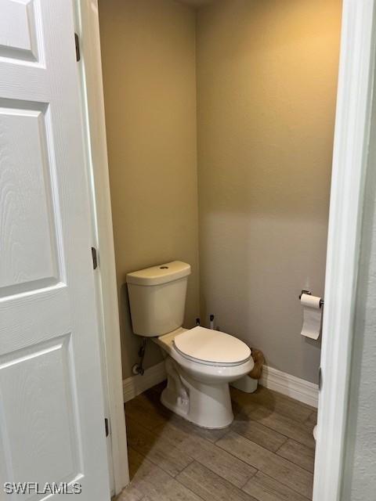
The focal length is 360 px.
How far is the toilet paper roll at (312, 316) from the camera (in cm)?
207.4
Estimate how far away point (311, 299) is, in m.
2.137
